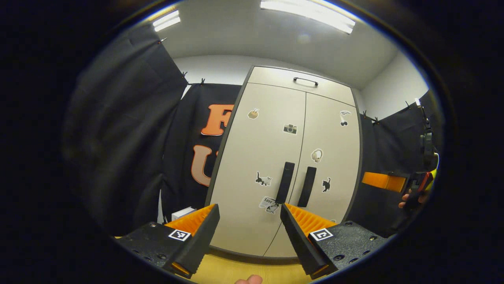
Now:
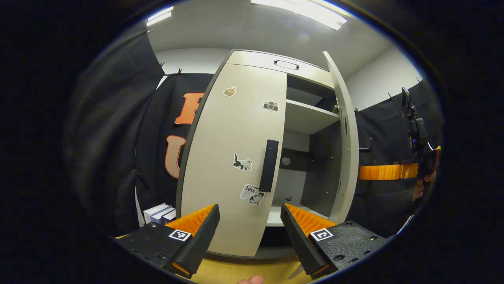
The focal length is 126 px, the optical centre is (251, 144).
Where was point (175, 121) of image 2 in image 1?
[202, 132]
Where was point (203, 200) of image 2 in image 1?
[226, 208]
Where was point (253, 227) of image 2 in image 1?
[267, 230]
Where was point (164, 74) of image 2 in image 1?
[188, 83]
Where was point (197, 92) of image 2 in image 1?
[221, 104]
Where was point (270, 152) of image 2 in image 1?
[287, 172]
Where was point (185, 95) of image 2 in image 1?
[210, 106]
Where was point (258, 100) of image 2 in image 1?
[279, 123]
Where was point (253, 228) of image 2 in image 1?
[266, 231]
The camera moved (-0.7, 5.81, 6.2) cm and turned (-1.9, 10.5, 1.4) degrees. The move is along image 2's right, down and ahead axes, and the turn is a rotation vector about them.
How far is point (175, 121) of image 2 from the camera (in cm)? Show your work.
In image 1: (202, 132)
Lens distortion: too large to triangulate
Estimated depth: about 77.9 cm
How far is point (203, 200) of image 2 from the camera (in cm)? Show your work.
In image 1: (226, 208)
Lens distortion: too large to triangulate
Estimated depth: about 30.5 cm
